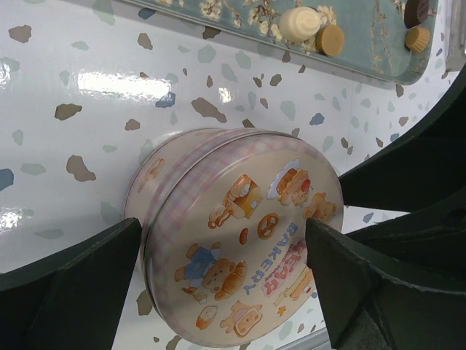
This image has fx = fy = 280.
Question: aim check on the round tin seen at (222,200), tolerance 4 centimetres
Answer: Yes

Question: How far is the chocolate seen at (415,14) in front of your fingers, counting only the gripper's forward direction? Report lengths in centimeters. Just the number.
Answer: 25.4

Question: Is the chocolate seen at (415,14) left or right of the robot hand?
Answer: right

